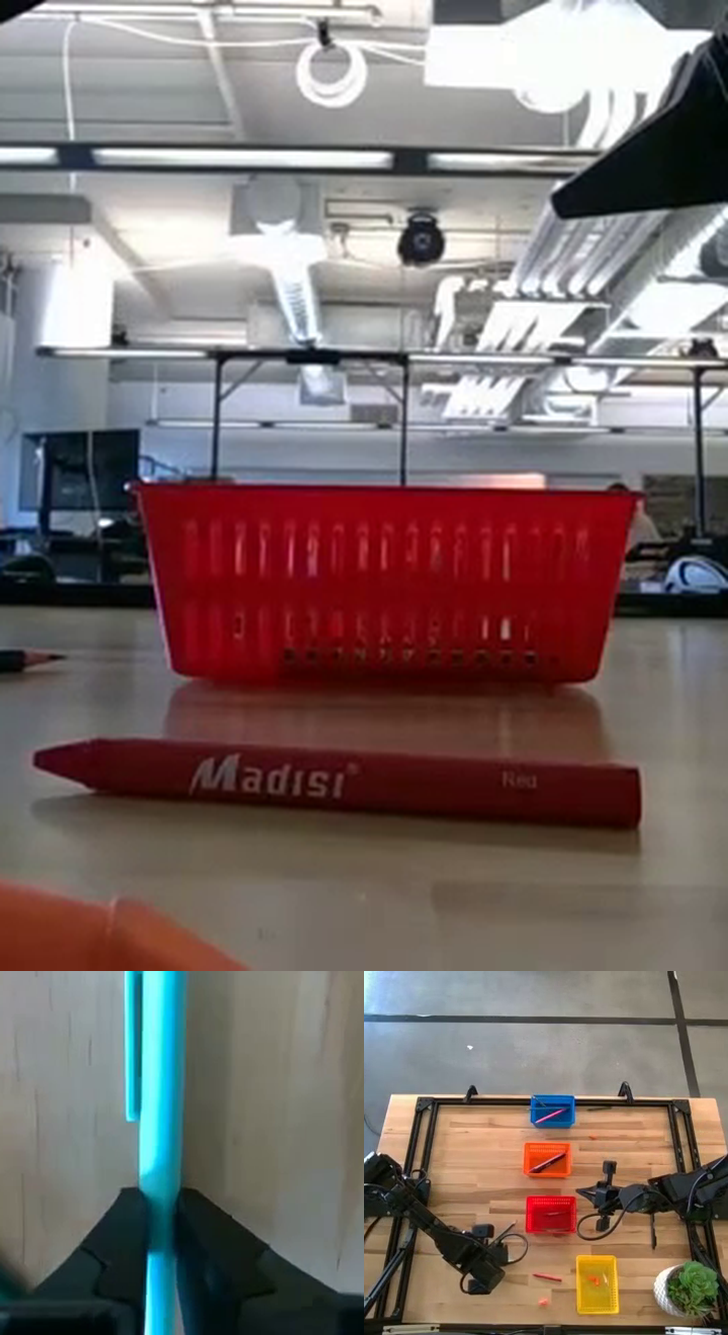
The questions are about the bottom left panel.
Q1. Range to the turquoise pen at [159, 1071] (cm)? No need to be exact. Don't use digits.
A1. nine centimetres

Q2. Given 10 centimetres, is the spot at [87, 1290] nearer the camera than that? True or false?
A2. true

Q3. How far is the turquoise pen at [159, 1071] away from the spot at [341, 1141] (cm)? No need to be exact. Don't use digits.
A3. four centimetres

